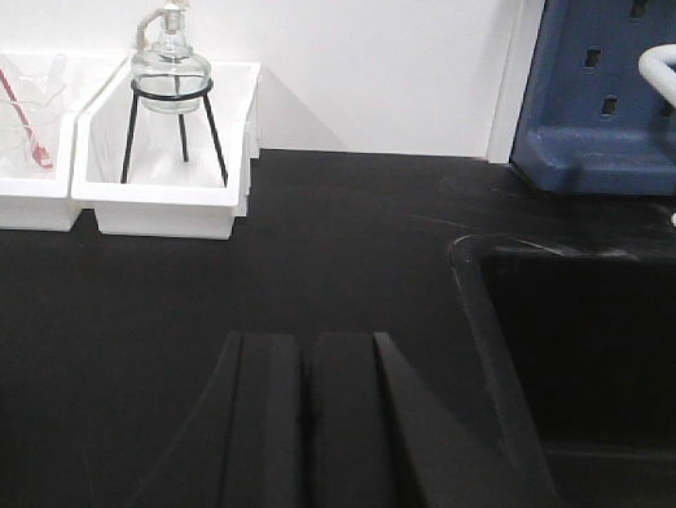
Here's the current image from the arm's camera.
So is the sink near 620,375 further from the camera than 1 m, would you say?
no
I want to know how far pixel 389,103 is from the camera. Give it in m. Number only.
0.779
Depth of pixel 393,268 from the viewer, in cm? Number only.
61.4
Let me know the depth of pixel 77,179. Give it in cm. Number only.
57.9
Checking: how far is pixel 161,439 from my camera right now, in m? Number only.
0.437
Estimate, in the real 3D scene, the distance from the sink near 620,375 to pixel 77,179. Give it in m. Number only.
0.606
